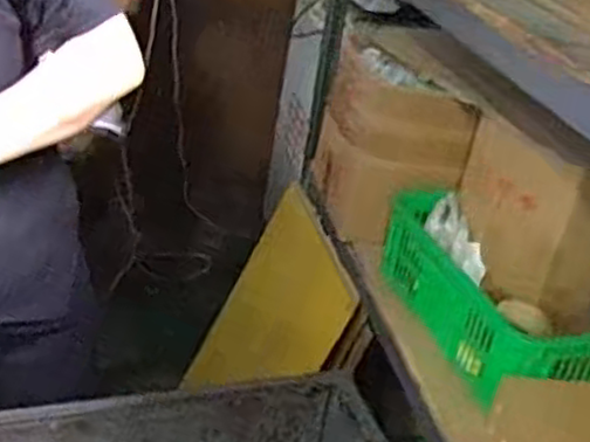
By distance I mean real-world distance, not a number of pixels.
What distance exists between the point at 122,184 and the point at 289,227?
27.14 inches

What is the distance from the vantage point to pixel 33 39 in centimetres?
89.4

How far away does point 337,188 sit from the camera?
5.150 ft

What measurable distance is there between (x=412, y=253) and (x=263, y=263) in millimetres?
515

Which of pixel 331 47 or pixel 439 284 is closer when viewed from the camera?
pixel 439 284

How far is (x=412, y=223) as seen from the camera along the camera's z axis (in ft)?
4.407

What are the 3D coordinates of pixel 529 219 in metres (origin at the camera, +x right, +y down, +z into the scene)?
(0.338, -0.004, 1.228)

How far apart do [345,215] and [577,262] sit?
0.469m

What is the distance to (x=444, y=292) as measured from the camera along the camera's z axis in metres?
1.256

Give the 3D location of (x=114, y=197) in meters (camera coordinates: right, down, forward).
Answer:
(-0.502, -0.066, 2.237)

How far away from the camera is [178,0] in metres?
2.490

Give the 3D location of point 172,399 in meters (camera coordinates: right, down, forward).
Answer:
(-0.172, 0.249, 1.148)

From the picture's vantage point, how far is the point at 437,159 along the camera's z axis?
1427 millimetres

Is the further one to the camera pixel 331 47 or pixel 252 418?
pixel 331 47

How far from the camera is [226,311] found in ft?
5.977

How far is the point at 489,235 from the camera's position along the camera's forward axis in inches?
51.64

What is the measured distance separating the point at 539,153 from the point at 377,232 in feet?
1.341

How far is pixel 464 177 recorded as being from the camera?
1390 millimetres

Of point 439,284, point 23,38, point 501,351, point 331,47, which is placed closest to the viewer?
point 23,38

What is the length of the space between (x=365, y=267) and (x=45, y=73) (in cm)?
79.4

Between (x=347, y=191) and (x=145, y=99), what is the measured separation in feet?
3.960

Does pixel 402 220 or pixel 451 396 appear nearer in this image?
pixel 451 396

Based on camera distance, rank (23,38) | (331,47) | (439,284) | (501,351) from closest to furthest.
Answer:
1. (23,38)
2. (501,351)
3. (439,284)
4. (331,47)
